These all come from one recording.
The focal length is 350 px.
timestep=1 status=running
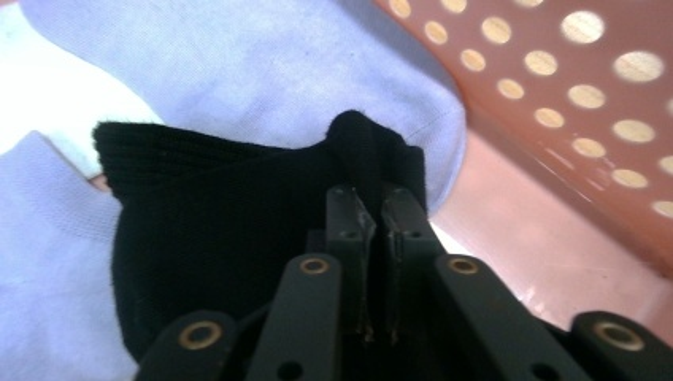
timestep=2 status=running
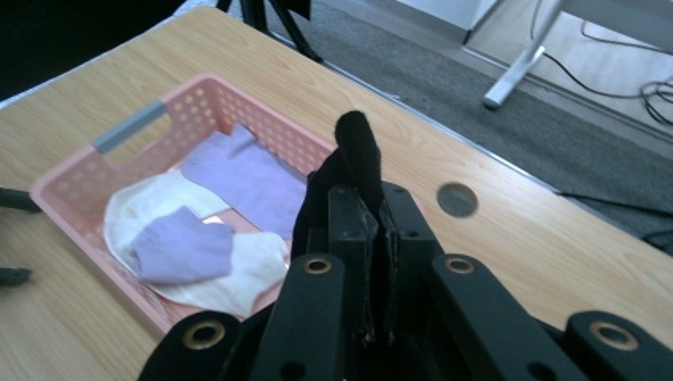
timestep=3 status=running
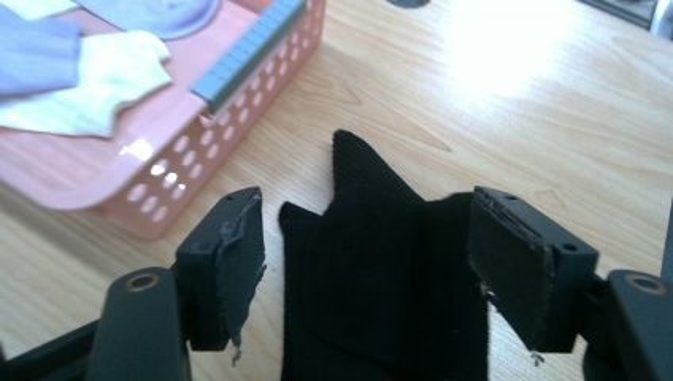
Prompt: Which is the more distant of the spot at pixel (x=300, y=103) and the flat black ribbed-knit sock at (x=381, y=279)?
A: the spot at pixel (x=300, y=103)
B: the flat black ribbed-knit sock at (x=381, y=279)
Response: A: the spot at pixel (x=300, y=103)

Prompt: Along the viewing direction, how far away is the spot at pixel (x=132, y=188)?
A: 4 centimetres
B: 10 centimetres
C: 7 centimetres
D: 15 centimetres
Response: D: 15 centimetres

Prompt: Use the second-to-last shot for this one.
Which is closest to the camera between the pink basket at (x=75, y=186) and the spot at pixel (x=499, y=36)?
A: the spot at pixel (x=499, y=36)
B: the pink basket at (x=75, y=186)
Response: B: the pink basket at (x=75, y=186)

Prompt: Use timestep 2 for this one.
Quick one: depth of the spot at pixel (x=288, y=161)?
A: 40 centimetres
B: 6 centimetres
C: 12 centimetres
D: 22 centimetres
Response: A: 40 centimetres

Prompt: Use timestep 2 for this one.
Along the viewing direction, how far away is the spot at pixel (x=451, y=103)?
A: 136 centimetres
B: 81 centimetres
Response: A: 136 centimetres

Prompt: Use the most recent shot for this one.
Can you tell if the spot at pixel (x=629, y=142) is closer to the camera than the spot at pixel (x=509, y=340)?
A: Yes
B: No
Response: B: No

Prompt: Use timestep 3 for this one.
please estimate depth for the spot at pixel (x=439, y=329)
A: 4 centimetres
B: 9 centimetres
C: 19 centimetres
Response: C: 19 centimetres

